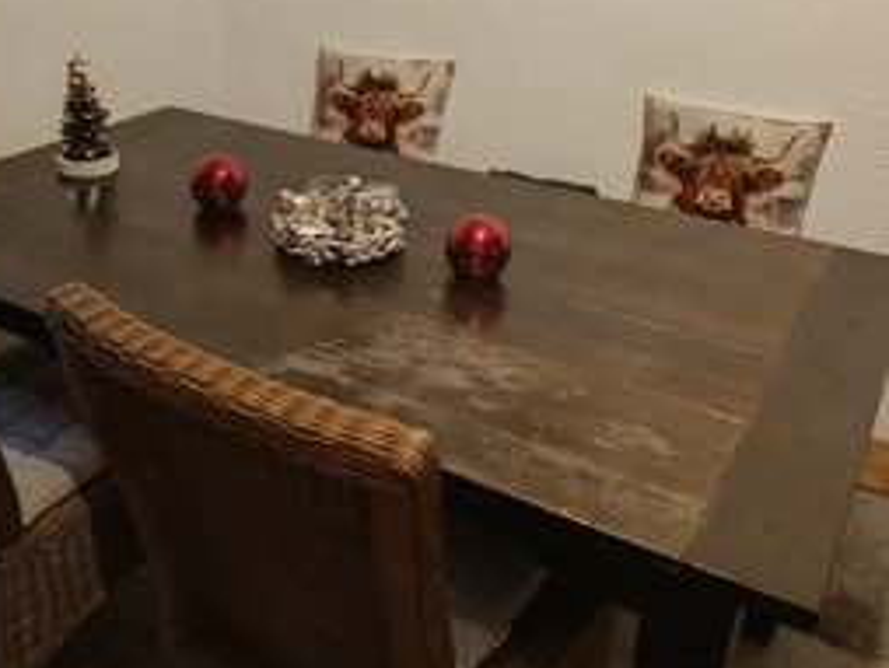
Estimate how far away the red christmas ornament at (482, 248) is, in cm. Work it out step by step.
Edges: (444, 247), (512, 247)
Actual span ≈ 10.8 cm
Apparent span = 512 − 444 = 68 px
Focal length ≈ 970 px
Depth = focal length × actual span ÷ apparent span = 970 × 10.8 ÷ 68 = 154.1 cm
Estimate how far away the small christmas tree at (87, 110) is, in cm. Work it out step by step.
Edges: (68, 60), (95, 180)
Actual span ≈ 24.7 cm
Apparent span = √((95 − 68)² + (180 − 60)²) = 123 px
Depth = focal length × actual span ÷ apparent span = 970 × 24.7 ÷ 123 = 194.8 cm
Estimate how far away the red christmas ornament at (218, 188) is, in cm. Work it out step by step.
Edges: (219, 154), (219, 215)
Actual span ≈ 11.1 cm
Apparent span = 215 − 154 = 61 px
Depth = focal length × actual span ÷ apparent span = 970 × 11.1 ÷ 61 = 176.5 cm
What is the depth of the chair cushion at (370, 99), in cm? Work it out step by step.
Edges: (313, 97), (445, 109)
Actual span ≈ 33.0 cm
Apparent span = √((445 − 313)² + (109 − 97)²) = 133 px
Depth = focal length × actual span ÷ apparent span = 970 × 33.0 ÷ 133 = 240.7 cm
